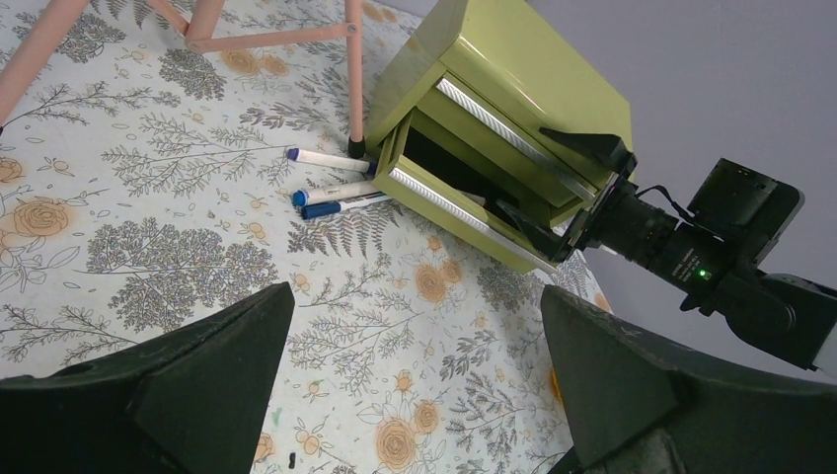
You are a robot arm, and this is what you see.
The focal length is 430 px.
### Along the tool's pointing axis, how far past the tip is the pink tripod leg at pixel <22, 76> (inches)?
6 inches.

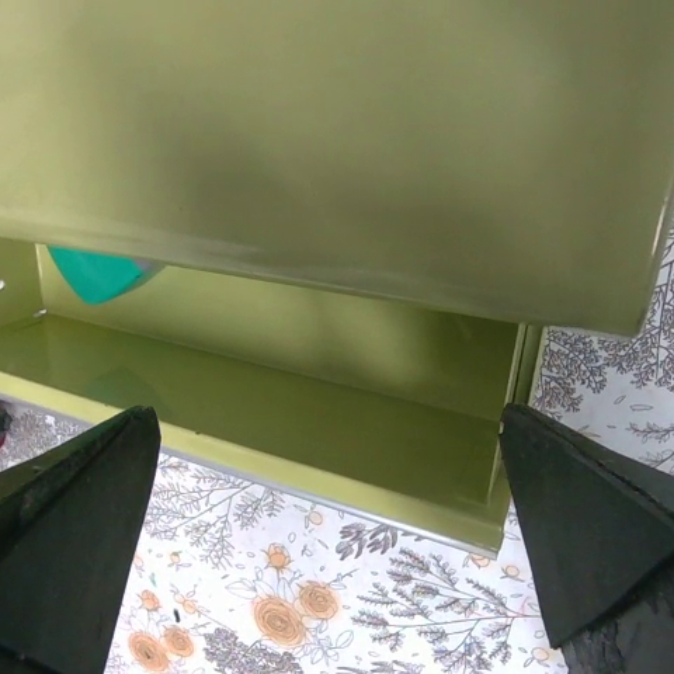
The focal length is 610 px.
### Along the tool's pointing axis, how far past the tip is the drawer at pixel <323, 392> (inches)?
2 inches.

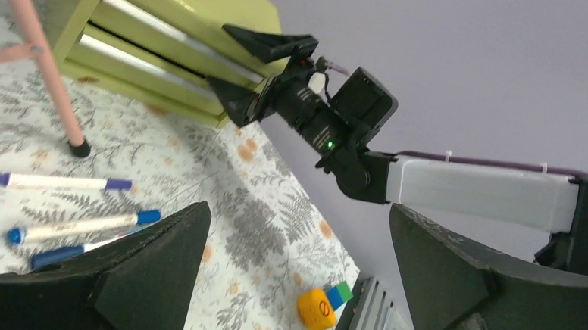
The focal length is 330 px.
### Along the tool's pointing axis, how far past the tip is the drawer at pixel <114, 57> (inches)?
11 inches.

